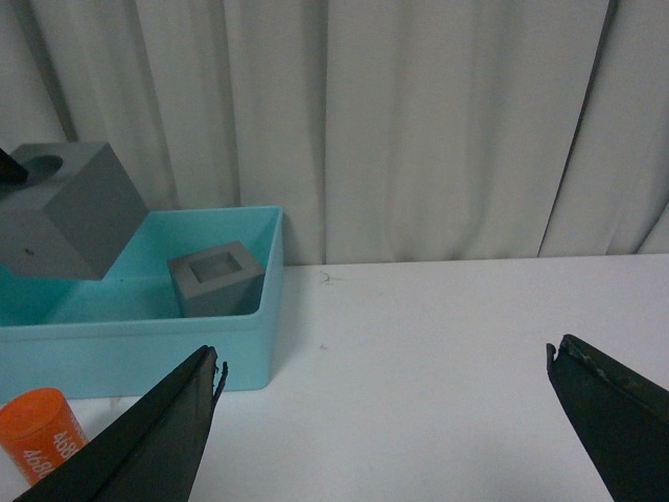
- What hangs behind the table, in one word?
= Curtain
- Estimate how far from the lens the surface at 547,206 is. (in inches) Leave out the unit.
= 22.8
- From where this photo was taken, how far away is the surface at 254,199, in inches? Leave out the unit.
= 22.1
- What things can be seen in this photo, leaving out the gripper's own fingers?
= A light blue bin, two grey blocks with recesses or holes, an orange cylinder with printed numbers, a white table, a pale curtain, and part of a dark object at the left edge.
- distance camera the box at pixel 137,350
(in inches) Leave out the unit.
= 15.1
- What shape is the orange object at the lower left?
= It is a cylinder.
